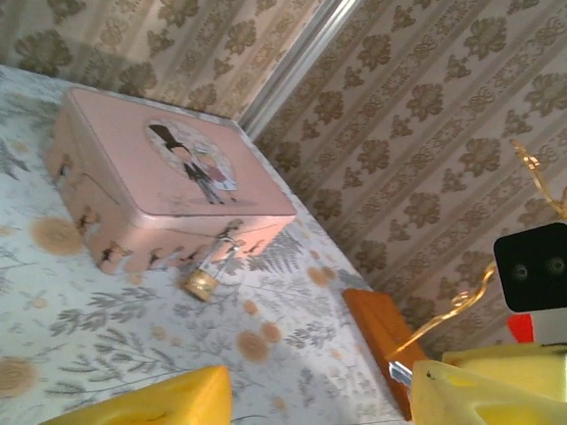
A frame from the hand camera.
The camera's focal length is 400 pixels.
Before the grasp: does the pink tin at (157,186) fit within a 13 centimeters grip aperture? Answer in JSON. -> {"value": false}
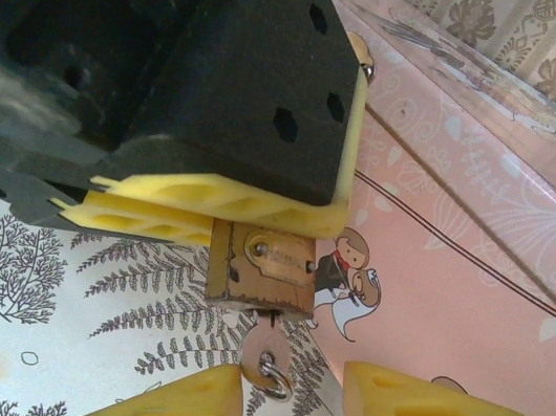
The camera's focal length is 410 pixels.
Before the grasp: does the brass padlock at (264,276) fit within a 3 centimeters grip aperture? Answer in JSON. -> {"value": true}
